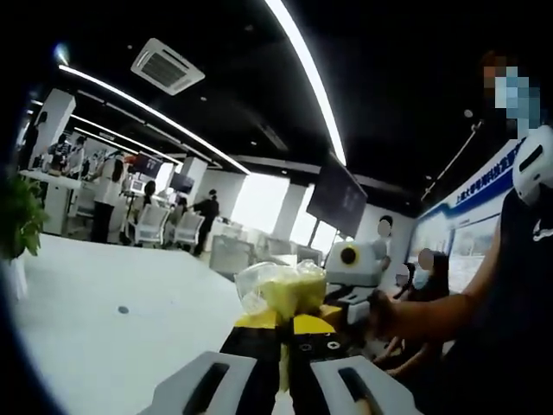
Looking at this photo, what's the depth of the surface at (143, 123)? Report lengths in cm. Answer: 304.1 centimeters
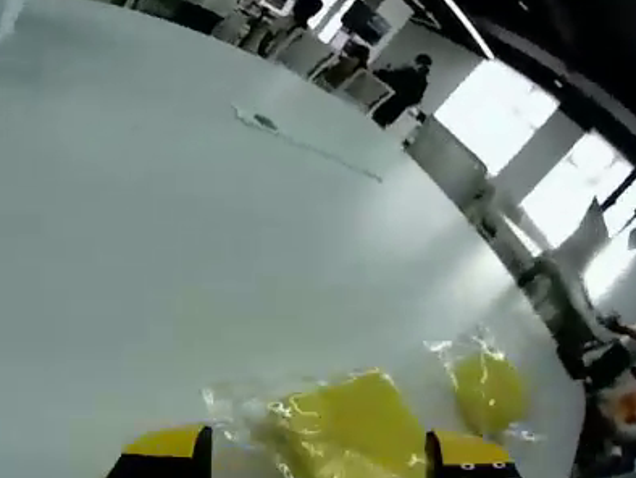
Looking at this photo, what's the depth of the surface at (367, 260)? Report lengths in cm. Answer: 34.4 centimeters
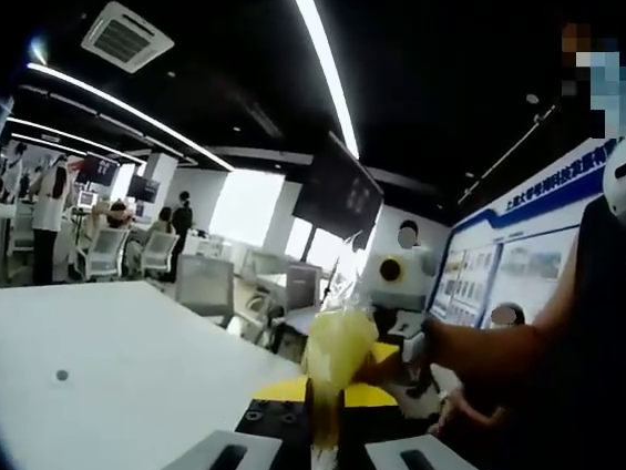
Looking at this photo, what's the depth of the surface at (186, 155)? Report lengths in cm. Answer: 462.1 centimeters
